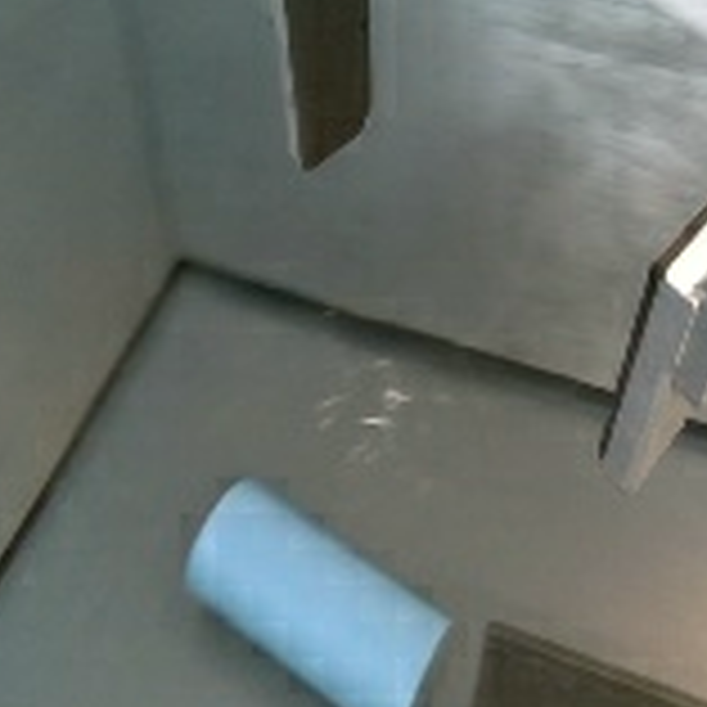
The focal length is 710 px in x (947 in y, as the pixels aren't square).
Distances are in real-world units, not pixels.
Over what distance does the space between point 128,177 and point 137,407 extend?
0.307 ft

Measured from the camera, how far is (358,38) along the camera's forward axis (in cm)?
17.3

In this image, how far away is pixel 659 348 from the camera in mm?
118

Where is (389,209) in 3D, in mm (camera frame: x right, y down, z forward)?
(19, -55, 363)

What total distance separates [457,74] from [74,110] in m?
0.191

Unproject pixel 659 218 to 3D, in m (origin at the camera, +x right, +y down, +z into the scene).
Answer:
(0.146, -0.048, 0.326)

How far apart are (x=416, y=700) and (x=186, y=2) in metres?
0.295

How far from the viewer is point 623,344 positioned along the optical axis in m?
0.331

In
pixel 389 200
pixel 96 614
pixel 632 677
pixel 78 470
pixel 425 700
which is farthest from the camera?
pixel 389 200

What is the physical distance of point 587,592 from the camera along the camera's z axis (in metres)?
0.292

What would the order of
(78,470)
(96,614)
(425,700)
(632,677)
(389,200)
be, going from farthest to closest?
(389,200), (78,470), (96,614), (425,700), (632,677)

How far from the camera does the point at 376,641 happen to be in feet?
0.841

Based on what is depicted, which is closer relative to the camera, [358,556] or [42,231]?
[358,556]

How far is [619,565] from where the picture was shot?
29.7cm

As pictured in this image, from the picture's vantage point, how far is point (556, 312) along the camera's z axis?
340 mm

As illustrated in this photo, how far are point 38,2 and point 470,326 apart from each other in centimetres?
24.4

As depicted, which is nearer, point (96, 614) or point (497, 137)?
point (96, 614)

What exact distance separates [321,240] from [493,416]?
0.112 meters

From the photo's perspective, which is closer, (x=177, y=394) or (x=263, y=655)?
(x=263, y=655)

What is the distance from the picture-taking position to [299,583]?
0.887ft

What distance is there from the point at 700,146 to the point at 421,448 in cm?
16.9

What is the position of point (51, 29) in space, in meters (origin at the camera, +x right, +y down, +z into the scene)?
(-0.149, -0.120, 0.370)

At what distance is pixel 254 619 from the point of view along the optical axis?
0.893ft
